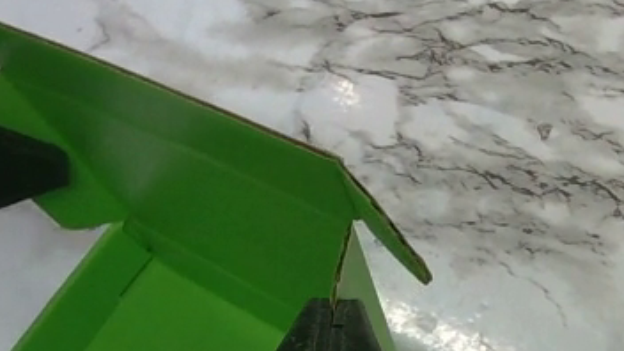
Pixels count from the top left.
> Sideways move to line up with the green box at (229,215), please. Measure in inches.
left: 1.2
> Tell me whether the jaws would still fall short of the green box once pushed 1 in along their axis. Reply YES or NO.
YES
